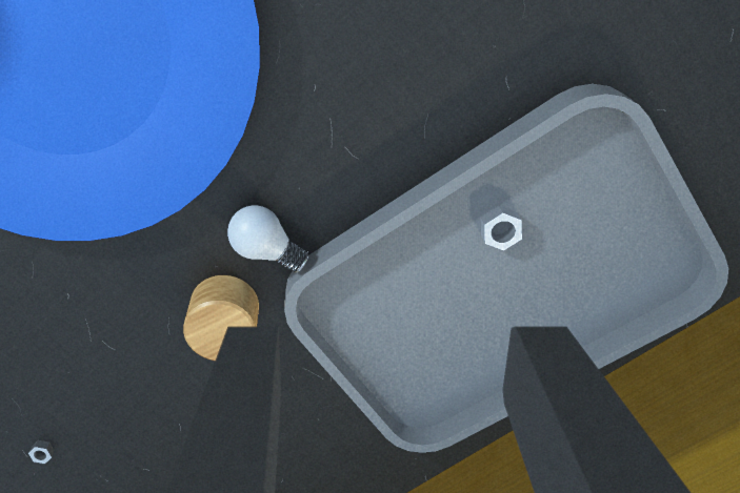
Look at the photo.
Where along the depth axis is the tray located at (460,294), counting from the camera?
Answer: 16.5in
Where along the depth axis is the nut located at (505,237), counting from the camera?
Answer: 15.6in
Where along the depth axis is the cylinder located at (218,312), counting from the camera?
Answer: 15.6in
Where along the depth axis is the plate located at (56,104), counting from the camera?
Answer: 14.6in
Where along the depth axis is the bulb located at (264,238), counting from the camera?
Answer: 14.9in
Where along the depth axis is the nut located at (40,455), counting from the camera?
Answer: 18.9in
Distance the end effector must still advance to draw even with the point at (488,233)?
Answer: 10.8in
